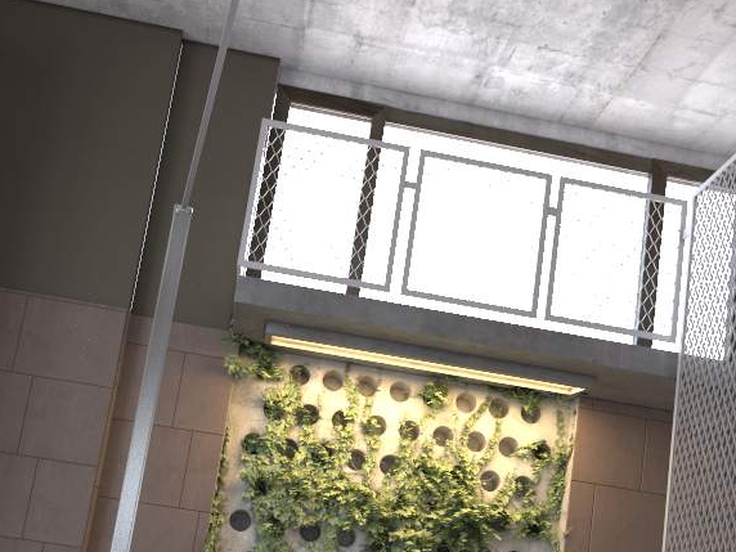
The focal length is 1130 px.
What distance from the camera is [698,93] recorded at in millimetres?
7653

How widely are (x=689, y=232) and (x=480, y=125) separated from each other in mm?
1930

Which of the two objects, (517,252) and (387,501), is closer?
(387,501)

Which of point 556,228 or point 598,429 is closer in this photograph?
point 556,228

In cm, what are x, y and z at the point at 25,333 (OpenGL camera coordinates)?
(-214, -37, -712)

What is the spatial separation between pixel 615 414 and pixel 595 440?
23 cm

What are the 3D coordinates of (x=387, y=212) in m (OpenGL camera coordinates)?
(0.14, 0.43, -7.98)

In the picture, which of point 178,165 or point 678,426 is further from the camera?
point 178,165

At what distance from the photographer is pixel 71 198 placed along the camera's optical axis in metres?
7.44

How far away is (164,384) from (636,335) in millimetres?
2990

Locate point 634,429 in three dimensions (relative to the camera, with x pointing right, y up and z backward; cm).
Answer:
(180, -103, -750)

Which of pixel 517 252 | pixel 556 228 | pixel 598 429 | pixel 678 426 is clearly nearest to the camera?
pixel 678 426

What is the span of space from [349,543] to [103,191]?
2810mm

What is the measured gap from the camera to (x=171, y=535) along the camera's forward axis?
696cm

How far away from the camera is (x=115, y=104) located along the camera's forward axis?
768cm

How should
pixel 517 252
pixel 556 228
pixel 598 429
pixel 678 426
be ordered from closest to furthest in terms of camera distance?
pixel 678 426 < pixel 556 228 < pixel 598 429 < pixel 517 252

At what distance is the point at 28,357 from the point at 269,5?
2688 millimetres

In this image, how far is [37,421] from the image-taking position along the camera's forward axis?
22.8 feet

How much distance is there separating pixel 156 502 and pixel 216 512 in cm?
40

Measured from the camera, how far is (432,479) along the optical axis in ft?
24.2

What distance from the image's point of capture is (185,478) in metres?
7.08

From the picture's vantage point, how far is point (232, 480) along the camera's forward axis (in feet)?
23.8

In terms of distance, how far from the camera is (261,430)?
7.37m
